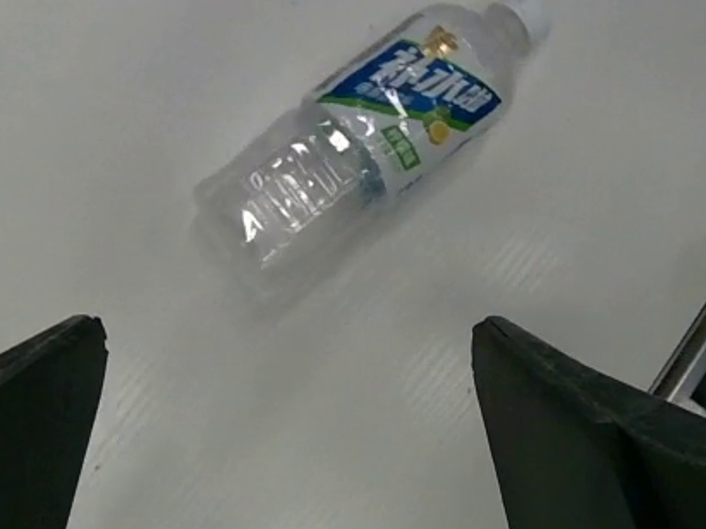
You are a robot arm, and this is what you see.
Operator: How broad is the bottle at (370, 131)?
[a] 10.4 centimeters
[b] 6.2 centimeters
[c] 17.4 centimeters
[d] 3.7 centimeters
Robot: b
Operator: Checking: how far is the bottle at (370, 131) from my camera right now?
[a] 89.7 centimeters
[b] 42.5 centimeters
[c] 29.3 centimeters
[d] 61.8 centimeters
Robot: c
